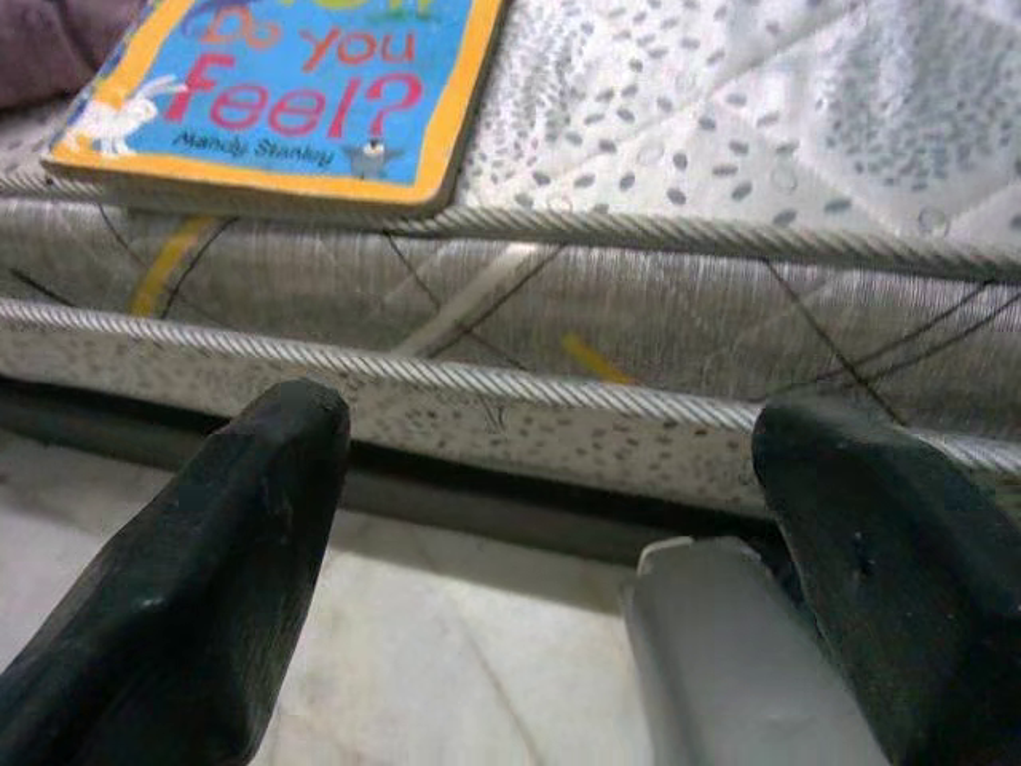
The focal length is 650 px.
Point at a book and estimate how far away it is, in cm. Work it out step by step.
Position in the image: (289, 82)
Endpoints: (75, 107), (473, 107)
Size in pixels = 473 - 75 = 398 px
True size ≈ 17.2 cm
Distance = focal length × true size / size in pixels = 650 × 17.2 / 398 = 28.1 cm
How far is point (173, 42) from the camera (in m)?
0.29
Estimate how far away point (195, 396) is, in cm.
41.2
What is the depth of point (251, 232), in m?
0.27
